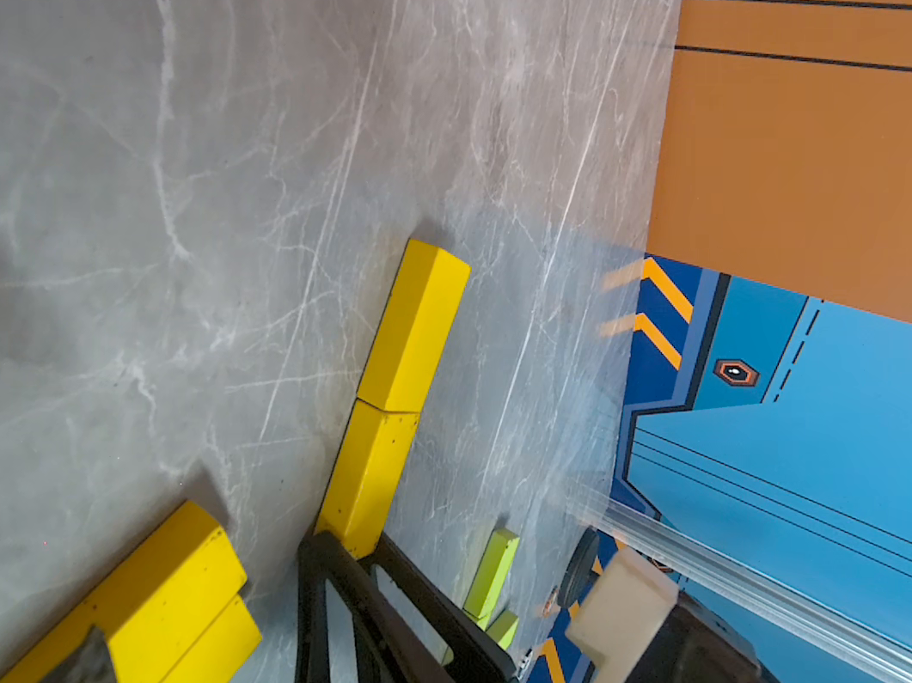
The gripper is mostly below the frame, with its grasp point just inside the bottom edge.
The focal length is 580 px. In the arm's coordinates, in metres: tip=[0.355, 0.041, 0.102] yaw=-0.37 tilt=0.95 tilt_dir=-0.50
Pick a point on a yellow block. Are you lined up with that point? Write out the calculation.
Yellow block: pixel (429, 289)
Where the gripper would land if it went straight down: (107, 446)
Error right in the image ≈ 0.116 m
Error up in the image ≈ -0.005 m (measured parallel to the ground, though from here the point appears above the landing spot)
Image right, in the arm's axes = (cos(yaw), sin(yaw)) = (cos(-0.37), sin(-0.37)) = (0.932, -0.362)
Image up, in the arm's axes = (-sin(yaw), cos(yaw)) = (0.362, 0.932)
Move = error right × image right + error up × image up = 0.116 × (0.932, -0.362) + (-0.005) × (0.362, 0.932) = (0.106, -0.047) m
Goal = tip + move = (0.355, 0.041) + (0.106, -0.047) = (0.461, -0.006) m
Length of the move = √(0.106² + (-0.047)²) = 0.116 m
Lined up (within 0.02 m)? 0.116 ≥ 0.02, so no
